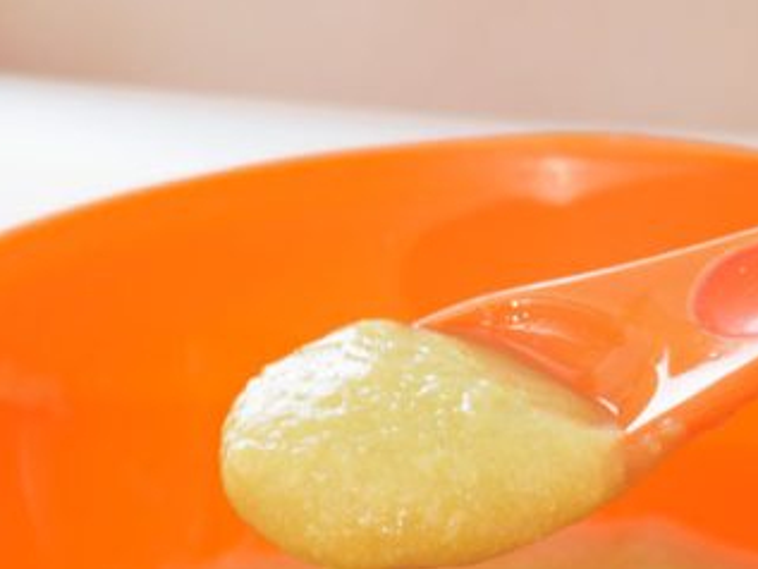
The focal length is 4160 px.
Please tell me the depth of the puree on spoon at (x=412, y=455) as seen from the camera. Roughly 391 mm from the viewpoint.
